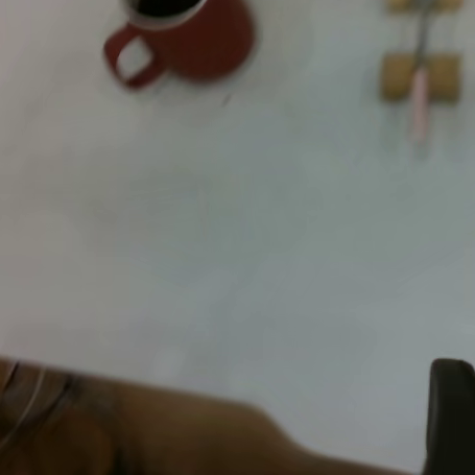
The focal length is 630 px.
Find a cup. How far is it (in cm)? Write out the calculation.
Position in the image: (203, 42)
Opposite edges: (118, 31), (254, 31)
Size in pixels = 254 - 118 = 136 px
True size ≈ 10.8 cm
Distance from the camera = focal length * true size / size in pixels = 630 * 10.8 / 136 = 50.0 cm
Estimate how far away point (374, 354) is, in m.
0.461
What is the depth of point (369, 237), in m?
0.484
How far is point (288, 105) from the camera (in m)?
0.522
